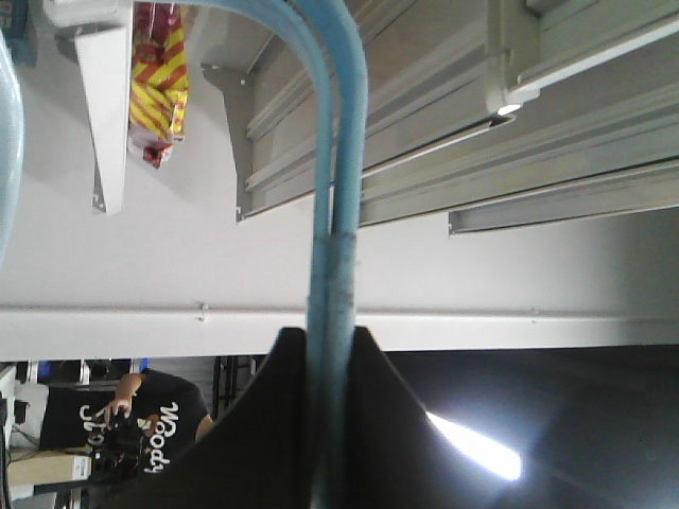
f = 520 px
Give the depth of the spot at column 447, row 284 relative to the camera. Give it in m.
About 1.72 m.

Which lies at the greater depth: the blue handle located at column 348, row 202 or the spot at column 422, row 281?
The spot at column 422, row 281.

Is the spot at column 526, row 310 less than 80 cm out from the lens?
No.

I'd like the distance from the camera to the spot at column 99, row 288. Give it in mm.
About 1223 mm.

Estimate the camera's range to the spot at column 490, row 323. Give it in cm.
About 179 cm.

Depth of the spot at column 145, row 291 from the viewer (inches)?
About 50 in.

